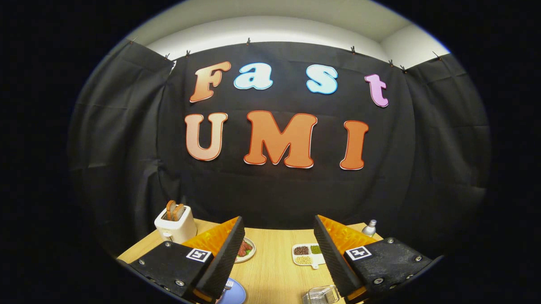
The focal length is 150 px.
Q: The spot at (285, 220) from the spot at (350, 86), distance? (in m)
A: approx. 0.983 metres
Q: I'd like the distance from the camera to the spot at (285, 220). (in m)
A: approx. 0.740 metres
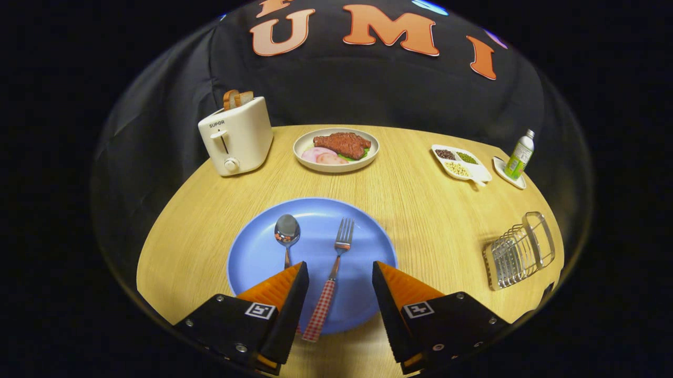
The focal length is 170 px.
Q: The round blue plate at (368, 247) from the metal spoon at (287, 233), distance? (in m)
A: approx. 0.112 metres
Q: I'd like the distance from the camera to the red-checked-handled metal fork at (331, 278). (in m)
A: approx. 0.178 metres
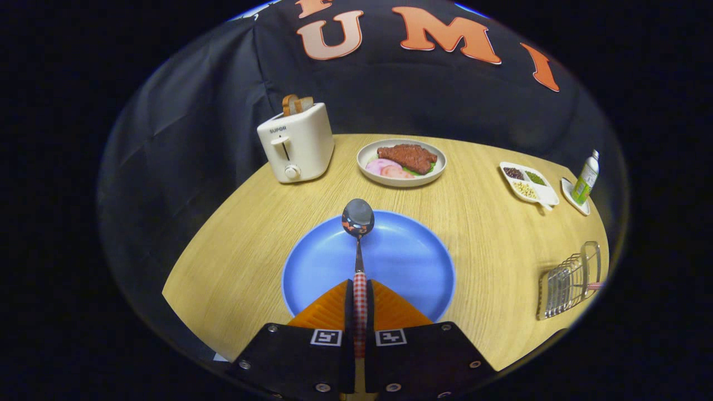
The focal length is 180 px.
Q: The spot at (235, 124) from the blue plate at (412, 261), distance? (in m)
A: approx. 0.901 metres
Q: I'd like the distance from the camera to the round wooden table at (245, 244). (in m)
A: approx. 0.281 metres
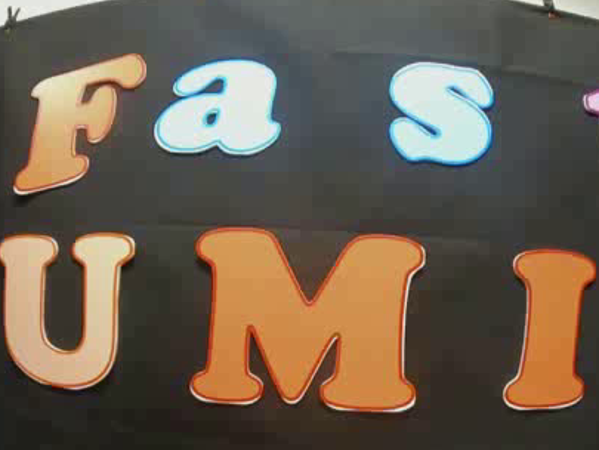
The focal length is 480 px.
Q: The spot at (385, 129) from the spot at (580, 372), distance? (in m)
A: approx. 0.587 metres
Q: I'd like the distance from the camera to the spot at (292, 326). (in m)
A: approx. 0.721 metres
